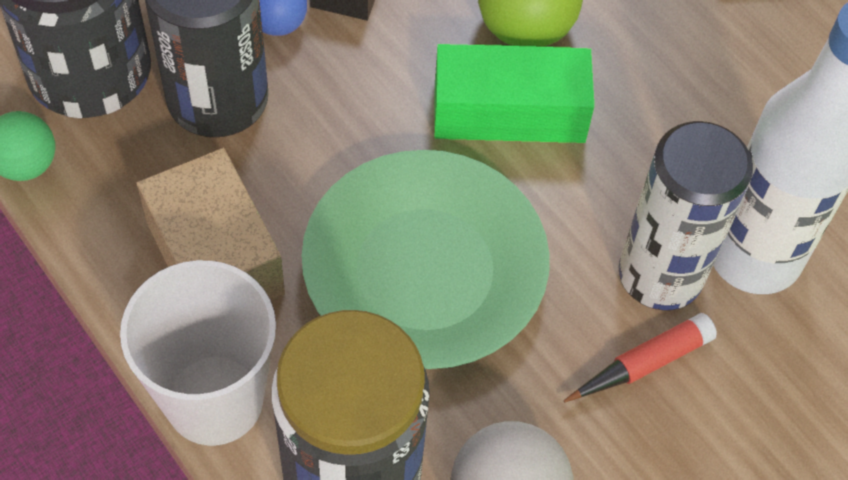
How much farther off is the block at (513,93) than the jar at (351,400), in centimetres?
21.5 cm

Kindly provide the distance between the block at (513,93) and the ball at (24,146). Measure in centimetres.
29.9 cm

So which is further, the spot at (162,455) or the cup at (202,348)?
the spot at (162,455)

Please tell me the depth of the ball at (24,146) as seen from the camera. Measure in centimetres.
88.1 cm

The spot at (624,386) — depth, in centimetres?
86.1 cm

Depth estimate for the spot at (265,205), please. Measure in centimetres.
91.1 cm

